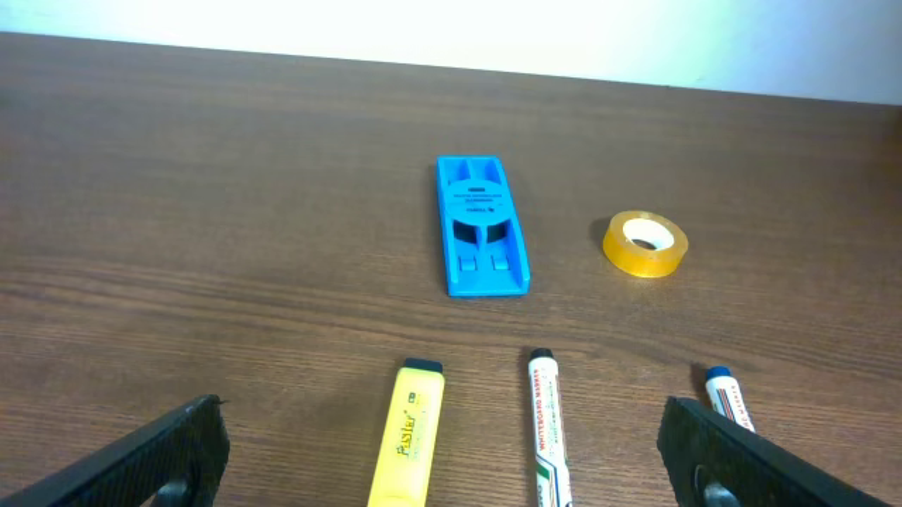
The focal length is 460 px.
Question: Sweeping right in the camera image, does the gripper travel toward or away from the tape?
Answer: toward

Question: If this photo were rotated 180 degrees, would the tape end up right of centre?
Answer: no

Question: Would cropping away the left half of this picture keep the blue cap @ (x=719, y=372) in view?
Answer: yes

